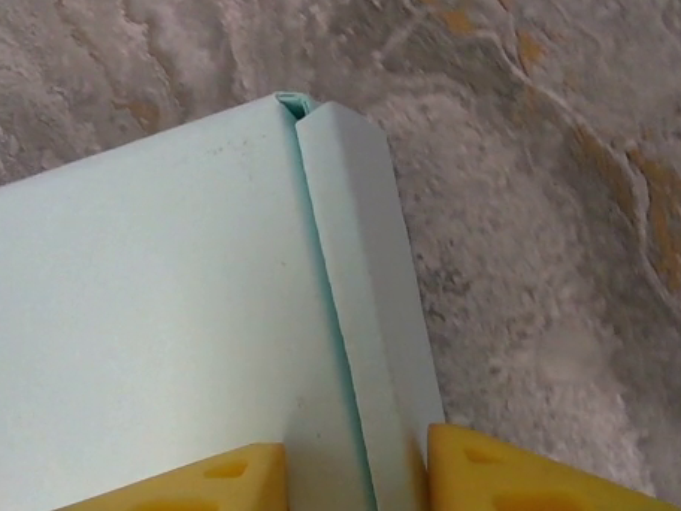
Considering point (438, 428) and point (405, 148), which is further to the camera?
point (405, 148)

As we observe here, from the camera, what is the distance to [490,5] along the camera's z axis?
0.376 ft

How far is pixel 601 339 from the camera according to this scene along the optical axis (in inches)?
4.47

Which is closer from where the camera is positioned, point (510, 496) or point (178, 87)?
point (510, 496)

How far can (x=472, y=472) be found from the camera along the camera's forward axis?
2.99 inches

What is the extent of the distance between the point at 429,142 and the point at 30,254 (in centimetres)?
8.1

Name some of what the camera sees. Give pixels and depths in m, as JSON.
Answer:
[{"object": "box", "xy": [91, 359], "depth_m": 0.107}]

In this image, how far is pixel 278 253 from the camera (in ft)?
0.30

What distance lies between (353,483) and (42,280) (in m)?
0.07

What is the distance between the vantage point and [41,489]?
11.5cm

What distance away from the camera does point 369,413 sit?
0.09 m

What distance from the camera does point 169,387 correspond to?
10.2cm

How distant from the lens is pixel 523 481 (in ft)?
0.24

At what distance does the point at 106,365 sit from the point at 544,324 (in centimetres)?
8.4

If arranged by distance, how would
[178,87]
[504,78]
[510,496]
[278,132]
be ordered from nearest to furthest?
[510,496] → [278,132] → [504,78] → [178,87]

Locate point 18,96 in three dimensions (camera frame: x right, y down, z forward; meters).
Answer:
(-0.089, -0.044, 0.161)

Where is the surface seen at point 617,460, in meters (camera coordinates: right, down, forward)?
(0.055, 0.040, 0.115)

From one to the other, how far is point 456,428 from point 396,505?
0.01m
